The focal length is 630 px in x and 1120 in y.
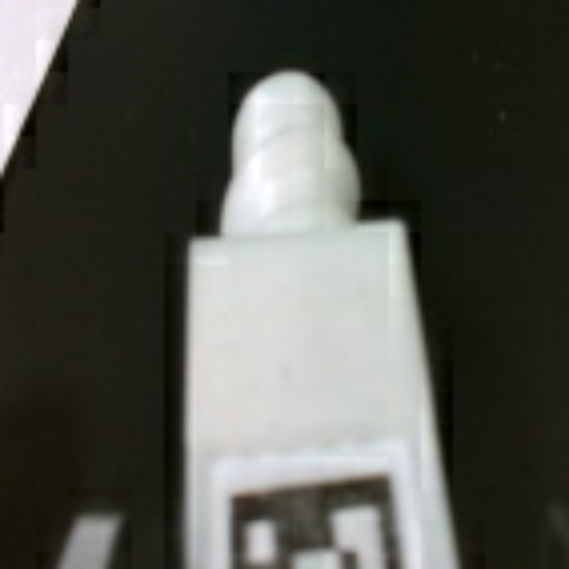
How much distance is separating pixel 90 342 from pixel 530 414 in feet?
0.257

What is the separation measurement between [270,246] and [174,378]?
3.5 centimetres

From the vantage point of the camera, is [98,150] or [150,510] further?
[98,150]

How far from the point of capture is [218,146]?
0.134 meters

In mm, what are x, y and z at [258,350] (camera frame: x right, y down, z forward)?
(-3, 5, 79)

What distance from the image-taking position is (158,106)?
0.138 meters

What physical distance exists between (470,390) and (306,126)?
0.040m

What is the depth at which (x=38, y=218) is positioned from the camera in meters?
0.127

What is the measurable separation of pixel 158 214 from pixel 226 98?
0.91 inches

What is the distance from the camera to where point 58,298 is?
0.393 feet

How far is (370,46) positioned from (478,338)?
0.166 ft

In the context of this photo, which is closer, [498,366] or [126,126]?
[498,366]

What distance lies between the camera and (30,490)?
106mm

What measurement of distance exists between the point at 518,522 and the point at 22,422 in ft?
0.271

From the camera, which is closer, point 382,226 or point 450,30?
point 382,226

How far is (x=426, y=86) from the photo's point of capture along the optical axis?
0.462ft

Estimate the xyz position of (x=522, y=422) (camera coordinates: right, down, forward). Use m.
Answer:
(0.042, 0.014, 0.109)

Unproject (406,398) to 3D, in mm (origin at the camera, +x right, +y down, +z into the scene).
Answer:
(15, 8, 76)

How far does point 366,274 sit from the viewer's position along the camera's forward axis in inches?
3.26

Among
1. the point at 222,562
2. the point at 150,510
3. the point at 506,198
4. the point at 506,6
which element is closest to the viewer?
the point at 222,562

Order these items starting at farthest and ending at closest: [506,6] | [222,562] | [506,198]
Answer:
[506,6]
[506,198]
[222,562]

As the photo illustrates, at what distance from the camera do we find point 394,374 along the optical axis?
0.254 feet

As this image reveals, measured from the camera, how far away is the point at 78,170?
132mm
